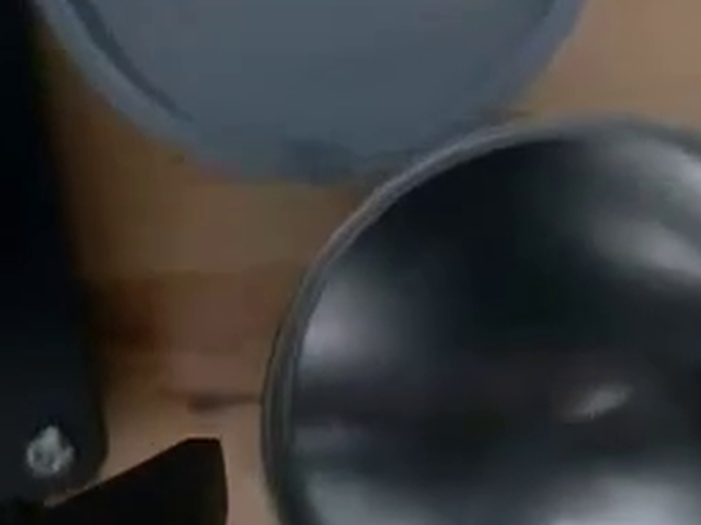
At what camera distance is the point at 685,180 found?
3.38 inches

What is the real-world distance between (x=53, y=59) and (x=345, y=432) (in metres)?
0.130

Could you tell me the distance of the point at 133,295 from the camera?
200mm

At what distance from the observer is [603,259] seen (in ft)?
0.283

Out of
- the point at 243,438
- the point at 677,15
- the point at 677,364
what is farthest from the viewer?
the point at 243,438

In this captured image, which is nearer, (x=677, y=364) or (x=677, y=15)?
(x=677, y=364)

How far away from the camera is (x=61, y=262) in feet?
0.576

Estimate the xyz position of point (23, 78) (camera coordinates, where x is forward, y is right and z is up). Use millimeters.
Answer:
(171, -58, 33)

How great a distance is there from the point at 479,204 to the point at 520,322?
0.041 feet

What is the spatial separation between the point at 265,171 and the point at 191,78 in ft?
0.044

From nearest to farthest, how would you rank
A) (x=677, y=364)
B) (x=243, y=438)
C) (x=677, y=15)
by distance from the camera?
(x=677, y=364)
(x=677, y=15)
(x=243, y=438)

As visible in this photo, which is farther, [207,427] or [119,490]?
[207,427]

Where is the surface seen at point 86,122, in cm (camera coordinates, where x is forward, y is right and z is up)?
(19.4, -5.3, 2.8)

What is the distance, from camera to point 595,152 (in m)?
0.087

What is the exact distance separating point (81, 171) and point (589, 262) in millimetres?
136

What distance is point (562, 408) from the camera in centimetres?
8.7

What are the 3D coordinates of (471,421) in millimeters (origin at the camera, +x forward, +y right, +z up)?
(88, 12, -16)

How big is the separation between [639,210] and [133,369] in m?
0.143

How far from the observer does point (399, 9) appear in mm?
105

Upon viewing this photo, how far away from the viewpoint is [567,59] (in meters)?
0.180

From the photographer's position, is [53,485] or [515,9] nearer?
[515,9]

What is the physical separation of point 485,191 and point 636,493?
3.4 cm

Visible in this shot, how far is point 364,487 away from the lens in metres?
0.089
